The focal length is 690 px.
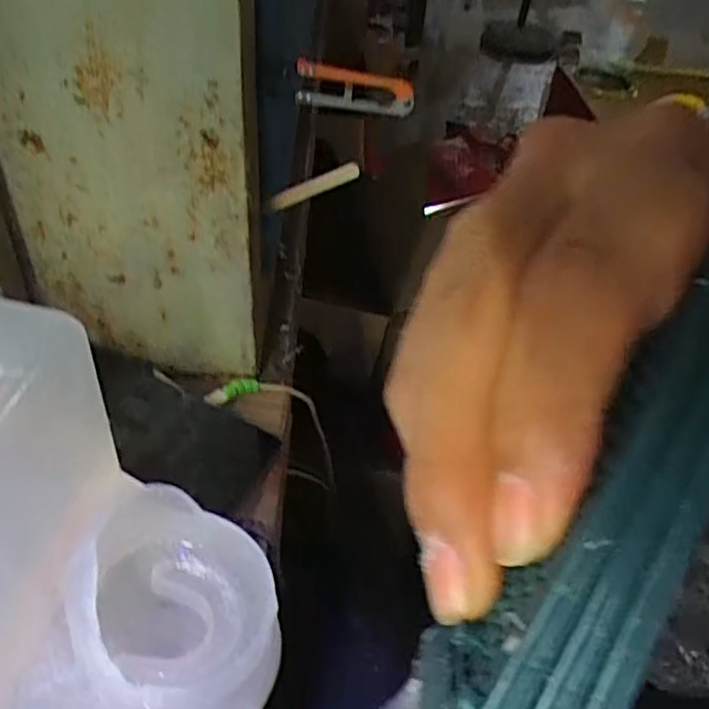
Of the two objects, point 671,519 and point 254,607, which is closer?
point 671,519

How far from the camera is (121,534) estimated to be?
0.333 metres

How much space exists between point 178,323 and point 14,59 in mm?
177

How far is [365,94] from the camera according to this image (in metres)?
0.388

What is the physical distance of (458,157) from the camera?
152.4 centimetres

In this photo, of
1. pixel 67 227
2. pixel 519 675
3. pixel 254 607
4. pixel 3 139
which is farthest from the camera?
pixel 67 227

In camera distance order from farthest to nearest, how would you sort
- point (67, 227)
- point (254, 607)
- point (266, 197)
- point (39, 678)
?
point (266, 197) → point (67, 227) → point (254, 607) → point (39, 678)

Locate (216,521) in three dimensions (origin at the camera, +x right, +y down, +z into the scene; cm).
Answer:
(-6.7, 8.0, 33.4)

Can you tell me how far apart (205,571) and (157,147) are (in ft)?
0.720

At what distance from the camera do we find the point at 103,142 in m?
0.364

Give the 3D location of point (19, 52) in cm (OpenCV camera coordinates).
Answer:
(-16.2, -14.5, 33.4)

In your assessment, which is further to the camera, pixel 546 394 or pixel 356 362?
pixel 356 362

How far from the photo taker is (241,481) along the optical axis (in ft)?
1.351

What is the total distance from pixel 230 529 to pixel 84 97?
226mm

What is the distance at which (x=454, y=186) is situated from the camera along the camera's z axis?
4.735 ft

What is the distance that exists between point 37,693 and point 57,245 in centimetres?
24.3

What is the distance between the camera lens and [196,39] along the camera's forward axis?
0.324 metres

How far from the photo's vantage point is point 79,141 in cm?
36.5

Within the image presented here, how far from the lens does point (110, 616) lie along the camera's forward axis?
0.321m

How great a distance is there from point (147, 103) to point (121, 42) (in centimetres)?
3.2

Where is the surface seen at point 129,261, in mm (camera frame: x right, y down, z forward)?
(-136, -56, 418)

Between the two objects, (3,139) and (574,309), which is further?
(3,139)

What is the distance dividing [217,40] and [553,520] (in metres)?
0.290
